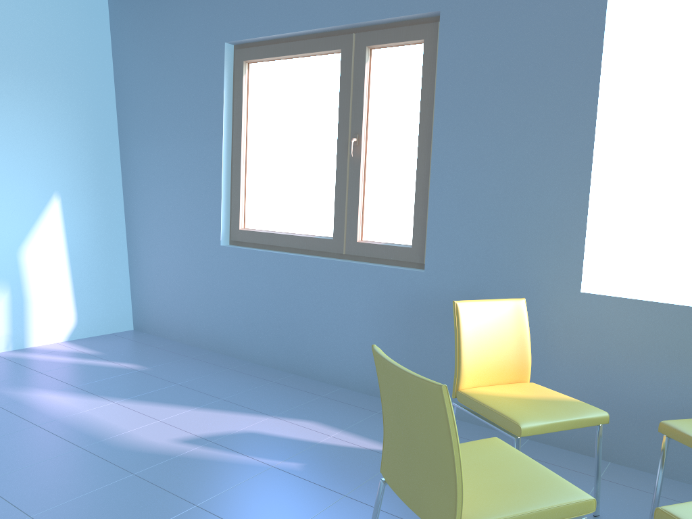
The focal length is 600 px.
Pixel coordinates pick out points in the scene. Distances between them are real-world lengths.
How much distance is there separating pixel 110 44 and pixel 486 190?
3.11 m

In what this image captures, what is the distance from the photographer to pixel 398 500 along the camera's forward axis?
85.2 inches

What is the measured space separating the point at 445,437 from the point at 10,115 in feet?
11.9

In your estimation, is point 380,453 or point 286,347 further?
point 286,347

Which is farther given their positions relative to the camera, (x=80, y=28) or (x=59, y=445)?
(x=80, y=28)

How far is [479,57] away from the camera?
2.78 m

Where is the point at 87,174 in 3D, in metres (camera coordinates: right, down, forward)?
(-1.81, -0.59, 4.20)

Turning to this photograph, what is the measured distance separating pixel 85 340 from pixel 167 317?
556mm

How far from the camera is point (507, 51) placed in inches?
106

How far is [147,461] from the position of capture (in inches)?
93.4

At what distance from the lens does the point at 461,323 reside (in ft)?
7.49

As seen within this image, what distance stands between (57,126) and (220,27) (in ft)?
4.34

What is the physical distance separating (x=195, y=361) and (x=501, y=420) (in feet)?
7.39

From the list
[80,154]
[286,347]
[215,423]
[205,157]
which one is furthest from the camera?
[80,154]

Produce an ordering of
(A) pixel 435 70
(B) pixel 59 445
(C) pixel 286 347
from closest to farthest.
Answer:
(B) pixel 59 445 < (A) pixel 435 70 < (C) pixel 286 347

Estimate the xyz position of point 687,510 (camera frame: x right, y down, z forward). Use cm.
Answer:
(81, 60, 143)

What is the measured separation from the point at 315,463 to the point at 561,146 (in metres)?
1.70

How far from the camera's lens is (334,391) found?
3297mm

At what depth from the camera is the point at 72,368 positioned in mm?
3489

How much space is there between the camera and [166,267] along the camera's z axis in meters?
4.19

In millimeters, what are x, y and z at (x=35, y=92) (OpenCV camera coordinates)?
(-2030, -1094, 3919)

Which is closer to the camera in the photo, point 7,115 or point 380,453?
point 380,453

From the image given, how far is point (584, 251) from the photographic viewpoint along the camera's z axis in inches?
101
